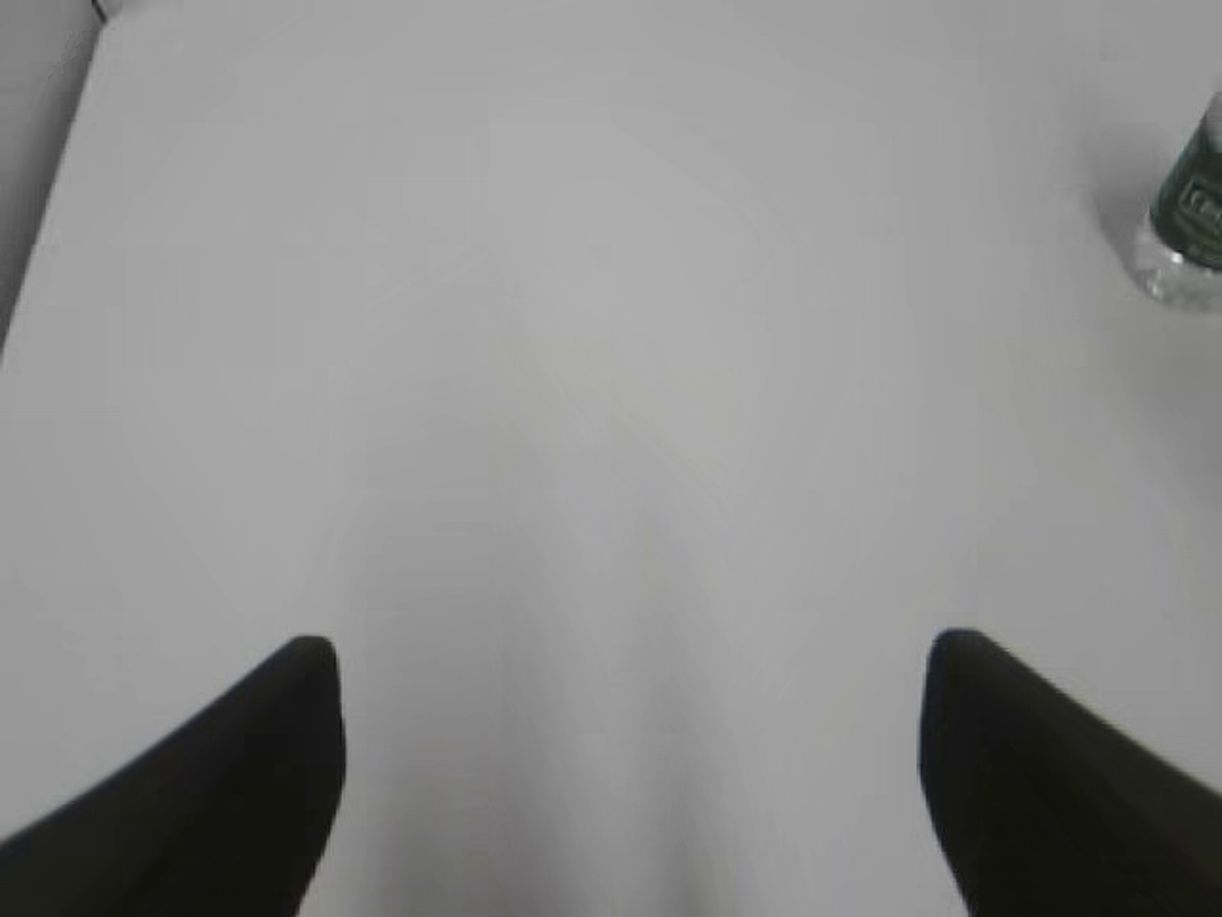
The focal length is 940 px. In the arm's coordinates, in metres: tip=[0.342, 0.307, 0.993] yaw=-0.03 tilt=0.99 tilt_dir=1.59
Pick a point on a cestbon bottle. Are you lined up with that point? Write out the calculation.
Cestbon bottle: at (1186, 226)
Where the gripper would land if it went straight down: below the image
Gap right in the image: about 0.212 m
Gap up in the image: about 0.243 m
Image right, in the arm's axes = (cos(yaw), sin(yaw)) = (cos(-0.03), sin(-0.03)) = (1.000, -0.030)
Image up, in the arm's axes = (-sin(yaw), cos(yaw)) = (0.030, 1.000)
Move = gap right * image right + gap up * image up = 0.212 * (1.000, -0.030) + 0.243 * (0.030, 1.000) = (0.219, 0.237) m
Target = tip + move = (0.342, 0.307) + (0.219, 0.237) = (0.561, 0.544) m
Length of the move = sqrt(0.219^2 + 0.237^2) = 0.323 m
Lined up (within 0.02 m)? 0.323 >= 0.02, so no
